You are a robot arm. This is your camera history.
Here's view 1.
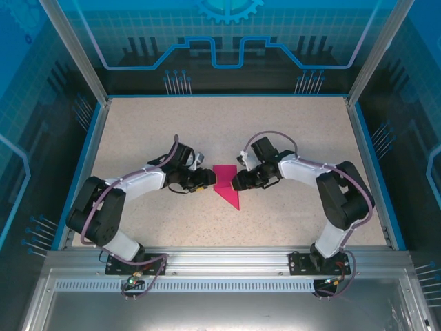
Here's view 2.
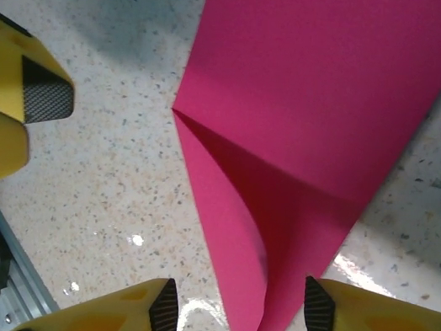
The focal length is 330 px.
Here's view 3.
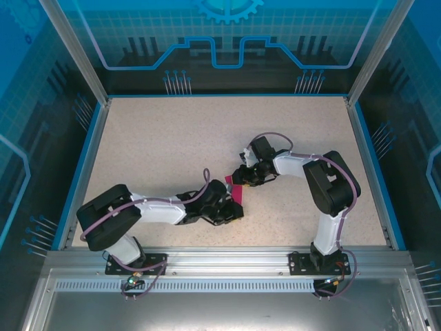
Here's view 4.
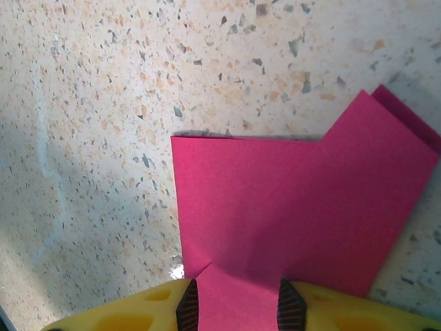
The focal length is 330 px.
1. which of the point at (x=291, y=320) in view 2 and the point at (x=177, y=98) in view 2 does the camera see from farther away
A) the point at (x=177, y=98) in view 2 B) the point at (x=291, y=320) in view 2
A
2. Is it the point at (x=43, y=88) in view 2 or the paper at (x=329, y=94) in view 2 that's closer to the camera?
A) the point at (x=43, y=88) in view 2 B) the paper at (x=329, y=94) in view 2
B
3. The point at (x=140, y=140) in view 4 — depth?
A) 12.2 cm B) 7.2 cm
A
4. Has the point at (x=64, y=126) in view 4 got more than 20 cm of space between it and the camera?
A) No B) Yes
A
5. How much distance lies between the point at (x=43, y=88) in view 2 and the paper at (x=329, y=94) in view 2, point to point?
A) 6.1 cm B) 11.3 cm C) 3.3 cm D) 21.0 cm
B
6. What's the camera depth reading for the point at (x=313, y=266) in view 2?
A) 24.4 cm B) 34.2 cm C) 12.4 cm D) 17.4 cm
C
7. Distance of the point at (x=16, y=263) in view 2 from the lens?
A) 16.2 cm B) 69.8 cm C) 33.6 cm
C
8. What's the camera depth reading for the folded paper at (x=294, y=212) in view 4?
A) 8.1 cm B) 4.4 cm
A
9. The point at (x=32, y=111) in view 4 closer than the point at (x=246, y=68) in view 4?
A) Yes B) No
B
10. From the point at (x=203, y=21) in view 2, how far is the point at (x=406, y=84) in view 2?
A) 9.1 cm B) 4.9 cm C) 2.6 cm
A
